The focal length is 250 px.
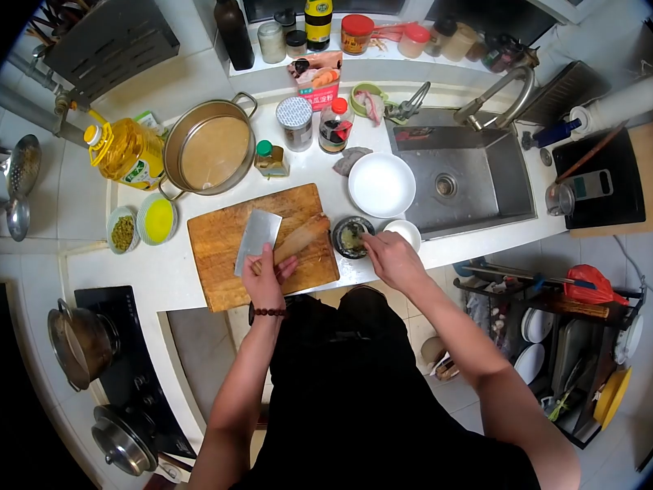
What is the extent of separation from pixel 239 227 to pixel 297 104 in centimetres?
35.4

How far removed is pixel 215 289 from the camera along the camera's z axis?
656 millimetres

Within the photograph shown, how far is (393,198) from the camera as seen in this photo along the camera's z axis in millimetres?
640

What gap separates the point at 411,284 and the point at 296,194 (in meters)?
0.396

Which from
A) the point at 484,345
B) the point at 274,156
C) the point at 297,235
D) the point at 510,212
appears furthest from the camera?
the point at 510,212

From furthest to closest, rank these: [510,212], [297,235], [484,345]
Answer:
[510,212], [297,235], [484,345]

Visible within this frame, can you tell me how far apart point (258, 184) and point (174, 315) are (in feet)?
1.929

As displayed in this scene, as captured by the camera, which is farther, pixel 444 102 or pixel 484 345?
pixel 444 102

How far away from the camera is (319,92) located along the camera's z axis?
1.980ft

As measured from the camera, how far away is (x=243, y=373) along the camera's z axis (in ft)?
1.187

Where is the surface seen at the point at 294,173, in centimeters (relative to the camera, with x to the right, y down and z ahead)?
(-9.3, -20.3, 70.1)

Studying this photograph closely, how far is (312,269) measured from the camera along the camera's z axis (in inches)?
26.21

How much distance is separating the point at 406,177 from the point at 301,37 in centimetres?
46.6

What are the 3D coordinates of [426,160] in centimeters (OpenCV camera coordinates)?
(40.2, -34.5, 92.0)

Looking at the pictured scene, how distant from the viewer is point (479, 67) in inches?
21.83

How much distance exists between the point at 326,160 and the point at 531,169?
0.817 m

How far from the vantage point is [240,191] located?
0.694m

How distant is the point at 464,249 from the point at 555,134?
2.164ft

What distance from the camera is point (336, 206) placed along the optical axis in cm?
69.1

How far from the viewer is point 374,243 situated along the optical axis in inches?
17.99

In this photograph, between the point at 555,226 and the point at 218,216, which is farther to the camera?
the point at 555,226

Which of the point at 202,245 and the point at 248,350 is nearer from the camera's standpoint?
the point at 248,350

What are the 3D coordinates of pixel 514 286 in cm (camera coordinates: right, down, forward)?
(106.1, 24.7, 112.1)
